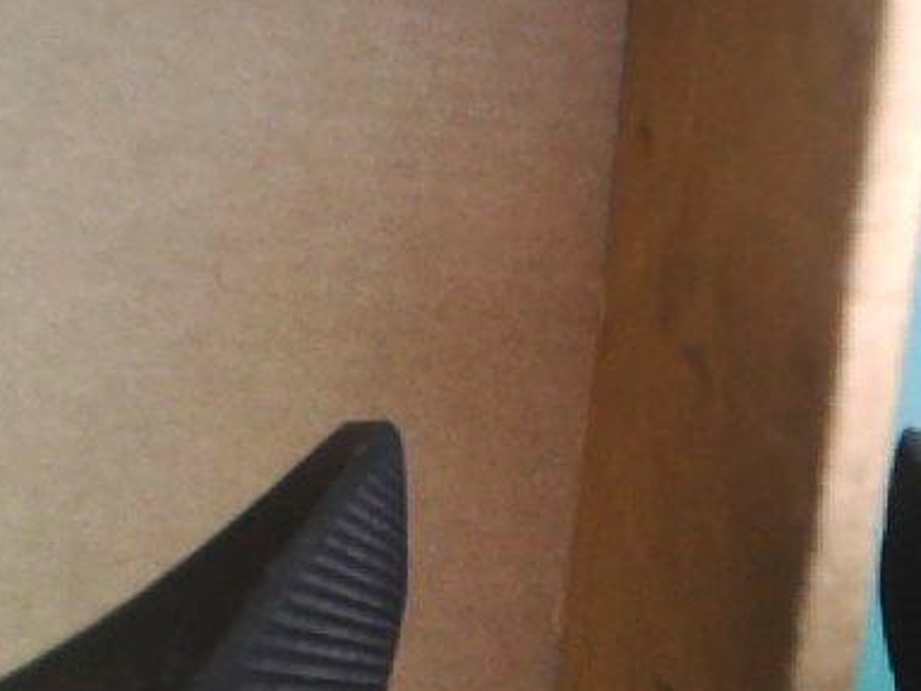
What planar nudge makes the fingers point straight at the box located at (440, 56)?
Answer:
left by 3.0 cm and up by 3.2 cm
How far must the end effector move forward until its tips are level with the box located at (440, 56)?
Answer:
about 6.5 cm
